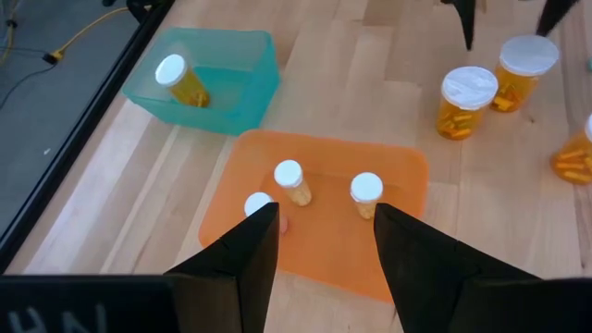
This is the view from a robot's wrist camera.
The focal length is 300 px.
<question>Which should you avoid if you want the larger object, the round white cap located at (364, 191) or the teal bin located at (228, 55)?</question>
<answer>the round white cap</answer>
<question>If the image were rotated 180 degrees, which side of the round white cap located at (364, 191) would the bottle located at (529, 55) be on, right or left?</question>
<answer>left</answer>
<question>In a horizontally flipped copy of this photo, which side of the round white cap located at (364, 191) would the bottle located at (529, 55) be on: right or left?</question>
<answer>left</answer>
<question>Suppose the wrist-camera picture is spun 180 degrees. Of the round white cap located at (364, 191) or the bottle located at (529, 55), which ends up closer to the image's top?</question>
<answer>the round white cap</answer>
